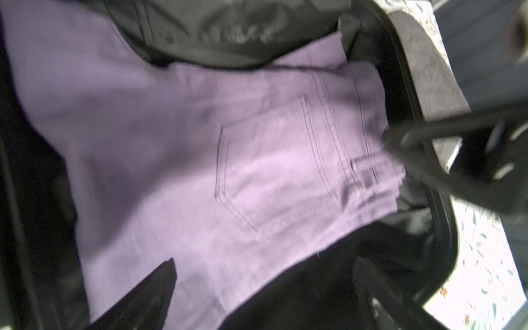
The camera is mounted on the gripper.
**The purple garment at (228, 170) is on the left or the right of the end effector?**
Left

**In gripper-forward terms, how far away is the purple garment from the tips? In millimeters, please. A rough figure will do. Spell it out.**
One hundred six millimetres

